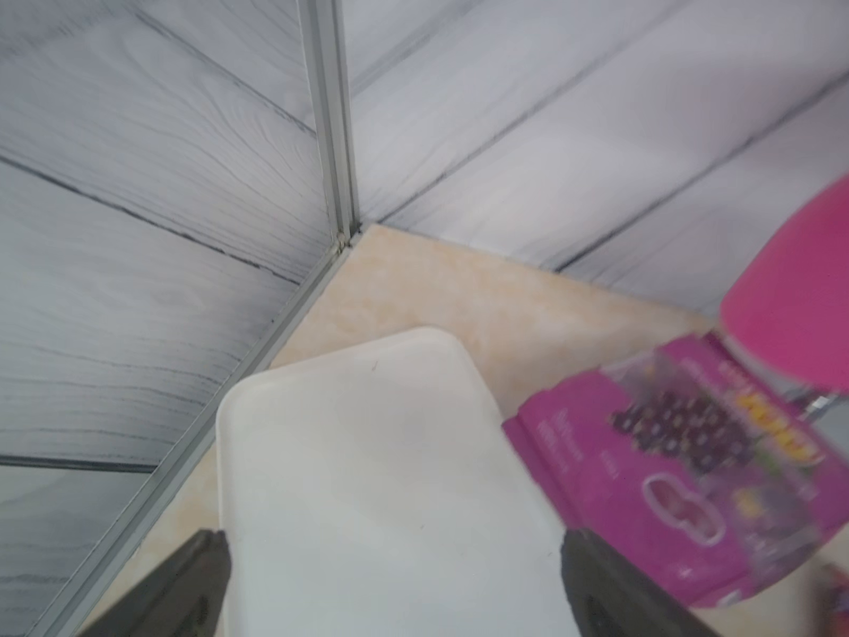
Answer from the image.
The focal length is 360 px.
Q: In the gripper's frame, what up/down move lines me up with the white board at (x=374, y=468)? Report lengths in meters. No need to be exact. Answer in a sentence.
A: The gripper's vertical error to the white board at (x=374, y=468), expressed in its own frame, is 0.12 metres down.
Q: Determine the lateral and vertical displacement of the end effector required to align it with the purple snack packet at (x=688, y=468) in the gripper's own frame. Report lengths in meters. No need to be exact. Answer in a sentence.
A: It's 0.17 metres right and 0.06 metres down in the gripper's frame.
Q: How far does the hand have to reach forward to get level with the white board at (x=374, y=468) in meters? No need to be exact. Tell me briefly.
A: Close to 0.13 metres.
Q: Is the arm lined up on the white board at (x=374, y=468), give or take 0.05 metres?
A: No.
